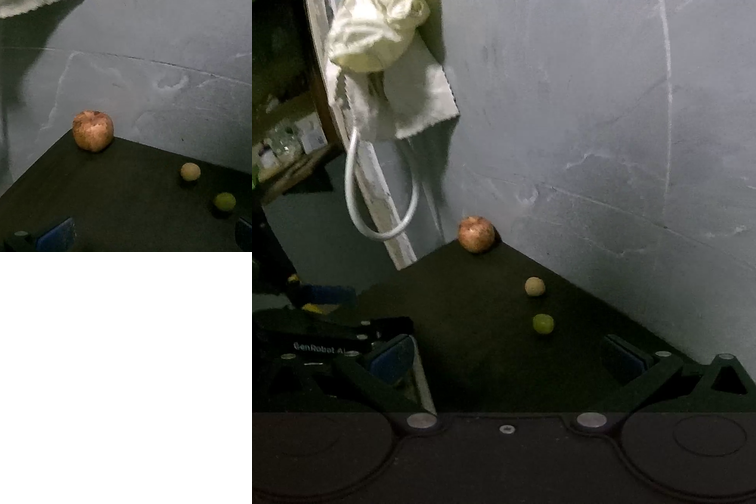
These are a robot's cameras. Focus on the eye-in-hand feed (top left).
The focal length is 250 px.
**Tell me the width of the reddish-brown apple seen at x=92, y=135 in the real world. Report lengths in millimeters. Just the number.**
63

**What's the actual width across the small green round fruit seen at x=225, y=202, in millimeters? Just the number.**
27

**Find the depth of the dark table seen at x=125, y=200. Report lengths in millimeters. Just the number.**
317

